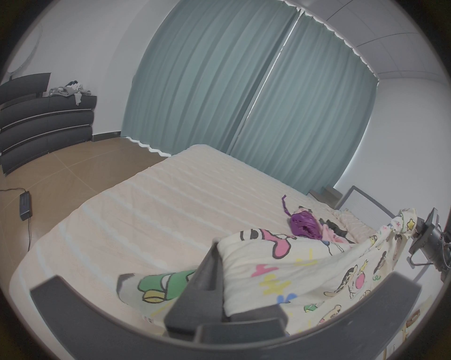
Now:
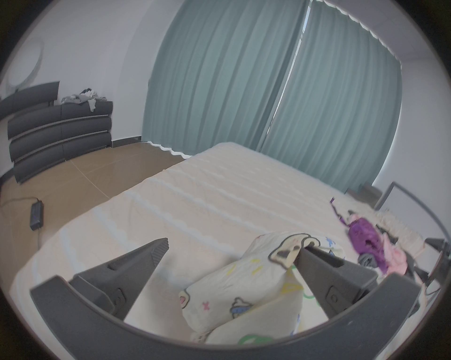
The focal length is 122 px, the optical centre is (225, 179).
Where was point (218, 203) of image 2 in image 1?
[187, 191]
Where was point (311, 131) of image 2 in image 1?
[277, 138]
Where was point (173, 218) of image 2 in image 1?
[158, 198]
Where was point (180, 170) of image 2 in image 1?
[161, 168]
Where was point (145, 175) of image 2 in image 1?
[124, 170]
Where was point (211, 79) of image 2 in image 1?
[193, 83]
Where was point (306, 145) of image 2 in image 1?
[272, 150]
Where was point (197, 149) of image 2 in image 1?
[174, 147]
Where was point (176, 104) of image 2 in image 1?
[158, 104]
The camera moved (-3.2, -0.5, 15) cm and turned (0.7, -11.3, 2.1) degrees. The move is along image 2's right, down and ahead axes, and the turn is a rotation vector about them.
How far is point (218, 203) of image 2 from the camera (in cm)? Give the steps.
In image 1: (187, 191)
Lens distortion: small
With the camera's turn undone = (187, 191) rotated by (-0.7, 11.3, -2.1) degrees = (213, 193)
Parallax in y = 193 - 203 = -10 px
Pixels from centre = 193 - 179 = 14 px
Depth = (focal length * move down - pixels from centre * move ahead) / parallax = (122 * (-0.5) - 14 * 15) / (-10) = (-61 - 210) / (-10) = -271 / (-10) = 27.1 cm
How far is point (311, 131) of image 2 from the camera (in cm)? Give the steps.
In image 1: (277, 138)
Lens distortion: too large to triangulate
Depth by eye: about 105.0 cm
